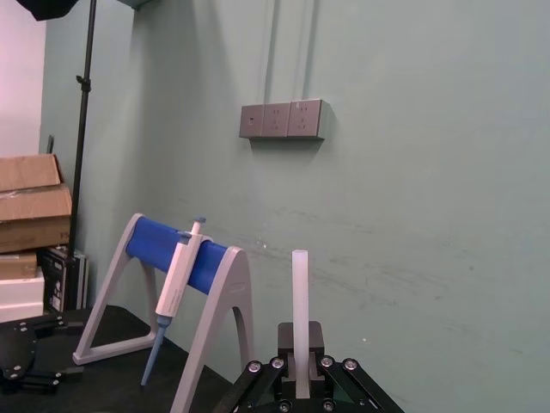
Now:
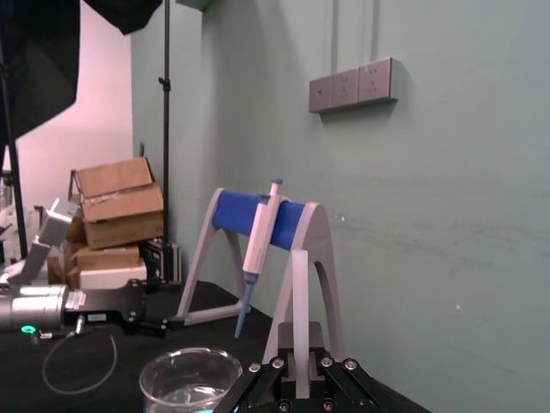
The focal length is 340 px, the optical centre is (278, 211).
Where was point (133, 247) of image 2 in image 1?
[29, 255]
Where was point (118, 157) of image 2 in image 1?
[19, 151]
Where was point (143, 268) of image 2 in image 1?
[40, 279]
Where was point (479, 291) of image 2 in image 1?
[383, 327]
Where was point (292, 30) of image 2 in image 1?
[229, 51]
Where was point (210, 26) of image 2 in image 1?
[143, 26]
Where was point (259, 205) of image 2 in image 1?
[179, 244]
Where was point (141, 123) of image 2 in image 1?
[52, 114]
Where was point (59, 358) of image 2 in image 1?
out of view
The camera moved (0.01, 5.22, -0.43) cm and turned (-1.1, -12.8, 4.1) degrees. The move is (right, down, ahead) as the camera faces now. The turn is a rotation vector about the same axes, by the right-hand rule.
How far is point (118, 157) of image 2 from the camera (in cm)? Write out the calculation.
Match in image 1: (19, 151)
Lens distortion: small
With the camera's turn undone = (19, 151) rotated by (1.1, 12.8, -4.1) degrees = (119, 166)
Disparity in y = 166 - 157 = 9 px, too small to triangulate
Depth: about 250.4 cm
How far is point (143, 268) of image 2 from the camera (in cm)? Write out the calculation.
Match in image 1: (40, 279)
Lens distortion: small
With the camera's turn undone = (40, 279) rotated by (1.1, 12.8, -4.1) degrees = (144, 277)
Disparity in y = 277 - 268 = 9 px, too small to triangulate
Depth: about 177.7 cm
